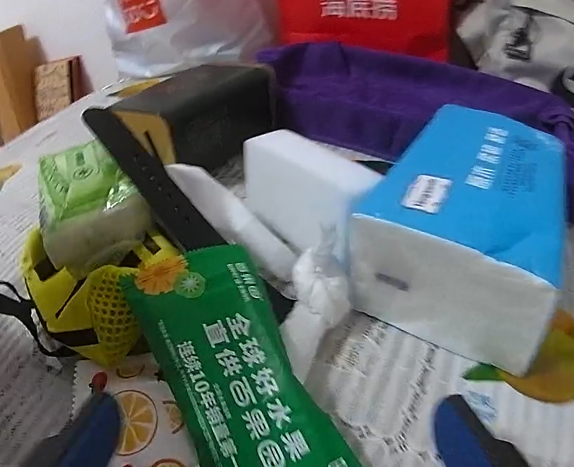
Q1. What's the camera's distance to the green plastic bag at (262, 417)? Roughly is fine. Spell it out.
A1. thirteen centimetres

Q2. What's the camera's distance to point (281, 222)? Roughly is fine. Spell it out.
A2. twenty-three centimetres

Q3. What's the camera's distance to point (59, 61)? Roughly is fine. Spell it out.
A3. eighty-one centimetres

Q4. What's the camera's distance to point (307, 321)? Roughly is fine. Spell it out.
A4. sixteen centimetres

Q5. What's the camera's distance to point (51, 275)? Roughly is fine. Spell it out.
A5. nineteen centimetres

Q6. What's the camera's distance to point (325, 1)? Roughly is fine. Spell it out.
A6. forty-seven centimetres

